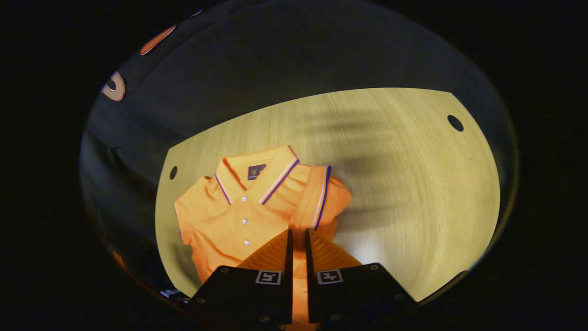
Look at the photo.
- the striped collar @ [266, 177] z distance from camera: 0.242 metres
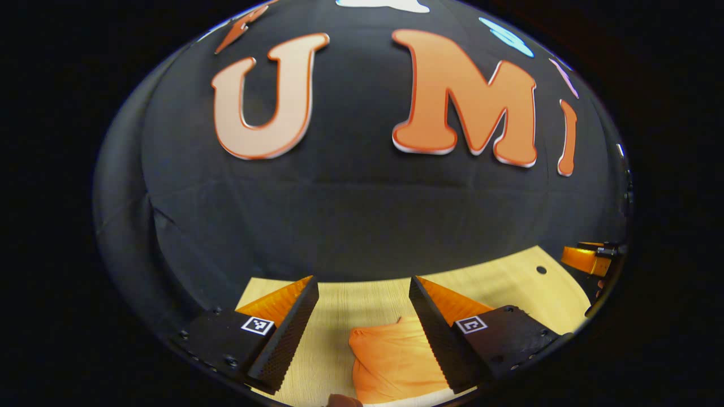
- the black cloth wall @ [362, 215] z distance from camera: 0.357 metres
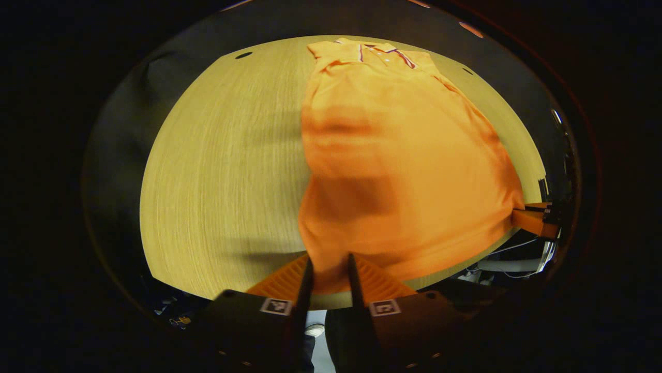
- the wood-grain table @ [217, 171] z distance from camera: 0.160 metres
